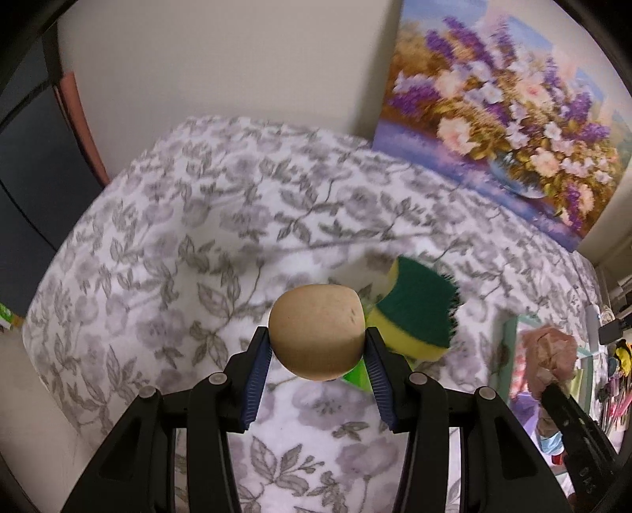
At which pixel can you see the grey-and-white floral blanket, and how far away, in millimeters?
(178, 257), 286 millimeters

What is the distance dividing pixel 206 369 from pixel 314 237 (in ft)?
0.68

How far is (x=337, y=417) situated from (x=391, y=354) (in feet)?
0.53

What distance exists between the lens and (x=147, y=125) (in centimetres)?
56.7

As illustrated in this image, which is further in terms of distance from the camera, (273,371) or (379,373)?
(273,371)

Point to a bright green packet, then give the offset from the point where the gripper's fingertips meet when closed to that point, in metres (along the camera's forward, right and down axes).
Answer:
(356, 377), offset (0.077, 0.039, 0.064)

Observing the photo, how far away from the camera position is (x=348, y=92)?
15.68 inches

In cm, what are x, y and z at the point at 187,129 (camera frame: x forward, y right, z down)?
(45.9, -31.0, -34.6)

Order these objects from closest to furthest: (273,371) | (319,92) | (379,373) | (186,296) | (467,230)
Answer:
(379,373)
(273,371)
(186,296)
(467,230)
(319,92)

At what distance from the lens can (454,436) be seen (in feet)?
0.64

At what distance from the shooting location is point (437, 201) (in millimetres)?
369

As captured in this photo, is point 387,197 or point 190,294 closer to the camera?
point 190,294

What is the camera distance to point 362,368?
210 millimetres

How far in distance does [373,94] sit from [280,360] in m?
0.51

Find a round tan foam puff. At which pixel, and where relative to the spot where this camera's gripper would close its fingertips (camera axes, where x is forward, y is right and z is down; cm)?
[316,336], offset (-2.5, 0.1, -0.6)

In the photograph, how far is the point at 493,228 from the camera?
13.87 inches

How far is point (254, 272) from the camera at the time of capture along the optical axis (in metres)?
0.28

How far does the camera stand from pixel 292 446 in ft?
0.63

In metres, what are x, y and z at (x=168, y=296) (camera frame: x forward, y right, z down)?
(0.259, -0.180, 0.032)

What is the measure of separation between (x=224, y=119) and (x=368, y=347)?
603 mm
